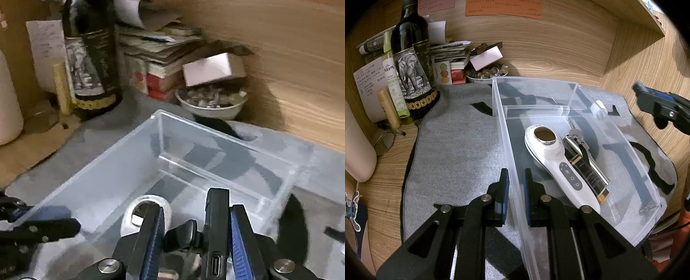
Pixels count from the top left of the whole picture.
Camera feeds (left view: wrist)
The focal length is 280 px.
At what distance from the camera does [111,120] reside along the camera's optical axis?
39.7cm

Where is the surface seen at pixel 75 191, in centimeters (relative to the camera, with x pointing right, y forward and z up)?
(-8.7, 23.6, -4.6)

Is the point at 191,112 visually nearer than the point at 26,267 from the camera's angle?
No

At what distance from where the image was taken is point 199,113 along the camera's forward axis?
1.284 ft

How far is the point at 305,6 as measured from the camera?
318 millimetres

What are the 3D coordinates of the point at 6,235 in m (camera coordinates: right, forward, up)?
(-0.115, 0.159, -0.064)

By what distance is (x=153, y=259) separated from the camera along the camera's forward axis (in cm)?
8.7

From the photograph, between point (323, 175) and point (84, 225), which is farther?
point (323, 175)

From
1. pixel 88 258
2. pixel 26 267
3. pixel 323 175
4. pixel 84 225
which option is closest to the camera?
pixel 26 267

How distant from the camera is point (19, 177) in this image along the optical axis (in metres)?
0.34

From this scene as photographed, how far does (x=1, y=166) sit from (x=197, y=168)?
297 millimetres

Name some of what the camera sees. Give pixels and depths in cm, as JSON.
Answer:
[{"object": "small black wireless microphone", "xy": [216, 253], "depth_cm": 10.2}, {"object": "bin", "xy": [200, 136], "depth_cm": 28.6}]

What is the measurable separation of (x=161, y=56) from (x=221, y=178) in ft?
0.63

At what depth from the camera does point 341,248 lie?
0.23 m

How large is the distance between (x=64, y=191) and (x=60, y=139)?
0.22 m

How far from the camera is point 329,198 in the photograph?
28.7cm

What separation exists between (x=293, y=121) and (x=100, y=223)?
327 millimetres

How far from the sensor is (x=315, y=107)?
1.258ft
